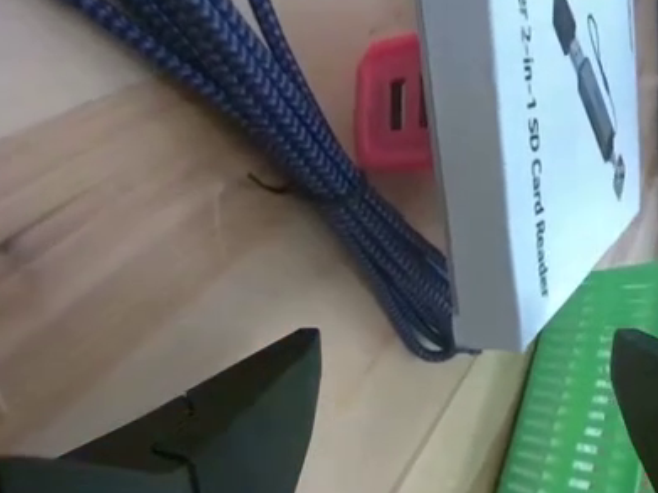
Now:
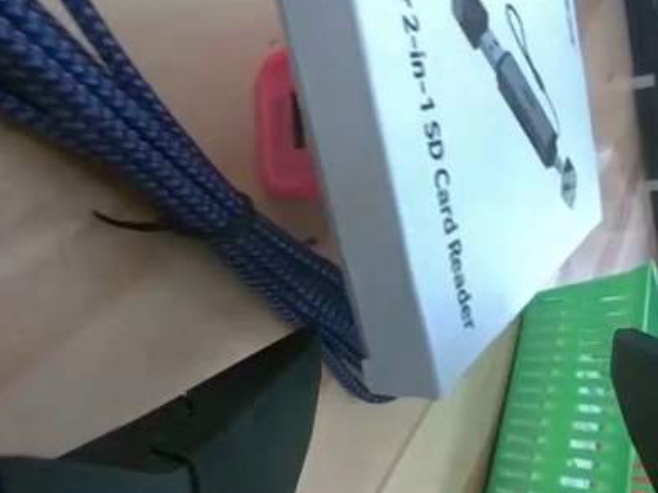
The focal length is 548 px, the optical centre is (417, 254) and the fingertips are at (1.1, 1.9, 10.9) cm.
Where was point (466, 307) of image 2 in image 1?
[544, 278]
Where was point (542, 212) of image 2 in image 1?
[598, 201]
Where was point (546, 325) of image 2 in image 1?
[567, 306]
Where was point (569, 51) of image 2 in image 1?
[627, 55]
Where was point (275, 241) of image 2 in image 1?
[379, 210]
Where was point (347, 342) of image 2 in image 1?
[423, 303]
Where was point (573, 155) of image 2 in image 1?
[624, 152]
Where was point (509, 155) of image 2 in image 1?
[581, 149]
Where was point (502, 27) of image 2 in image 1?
[584, 35]
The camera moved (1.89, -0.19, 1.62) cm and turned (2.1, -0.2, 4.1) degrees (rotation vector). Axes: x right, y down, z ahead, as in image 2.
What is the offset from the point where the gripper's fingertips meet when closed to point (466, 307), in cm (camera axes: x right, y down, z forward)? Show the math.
Match in image 1: (544, 278)
Lens distortion: small
Corrected for the turn = (544, 278) rotated by (-2.1, 0.2, -4.1) degrees = (548, 289)
Disparity in x = 548 - 466 = 82 px
Pixels from centre = 548 - 417 = 131 px
Depth = (focal length * move right - pixels from centre * move ahead) / disparity = (548 * 1.89 - 131 * 1.62) / 82 = (1035.72 - 212.22) / 82 = 823.5 / 82 = 10.0 cm
Right of the camera = (x - centre x) * depth / focal length = (466 - 417) * 10.0 / 548 = 0.9 cm
Down from the camera = (y - centre y) * depth / focal length = (307 - 254) * 10.0 / 548 = 1.0 cm
Offset = (right, down, depth) - fingertips = (0.9, 1.0, 10.0) - (1.1, 1.9, 10.9) = (-0.2, -0.9, -0.9) cm
Would the fingertips close on that exact spot? maybe
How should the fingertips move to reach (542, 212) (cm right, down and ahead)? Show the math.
Match in image 1: (598, 201)
Lens distortion: small
Corrected for the turn = (598, 201) rotated by (-2.1, 0.2, -4.1) degrees = (596, 208)
Disparity in x = 596 - 542 = 54 px
Pixels from centre = 596 - 417 = 179 px
Depth = (focal length * move right - pixels from centre * move ahead) / disparity = (548 * 1.89 - 179 * 1.62) / 54 = (1035.72 - 289.98) / 54 = 745.74 / 54 = 13.8 cm
Right of the camera = (x - centre x) * depth / focal length = (542 - 417) * 13.8 / 548 = 3.1 cm
Down from the camera = (y - centre y) * depth / focal length = (212 - 254) * 13.8 / 548 = -1.1 cm
Offset = (right, down, depth) - fingertips = (3.1, -1.1, 13.8) - (1.1, 1.9, 10.9) = (2.0, -3.0, 2.9) cm
Would the fingertips close on that exact spot? no
